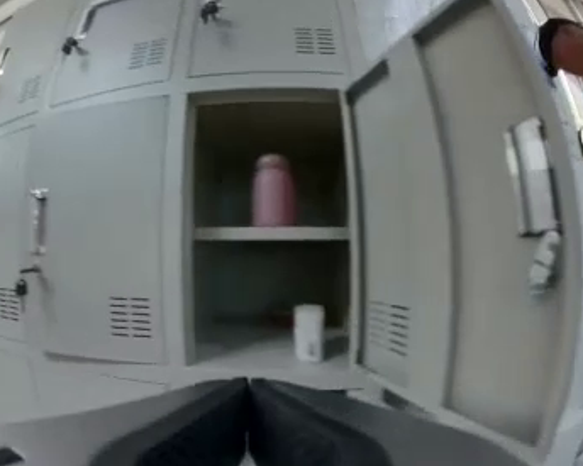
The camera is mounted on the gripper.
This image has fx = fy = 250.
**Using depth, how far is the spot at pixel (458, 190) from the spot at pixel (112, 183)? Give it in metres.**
0.444

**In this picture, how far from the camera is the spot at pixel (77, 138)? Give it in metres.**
0.330

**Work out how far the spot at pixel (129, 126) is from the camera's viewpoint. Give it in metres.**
0.341

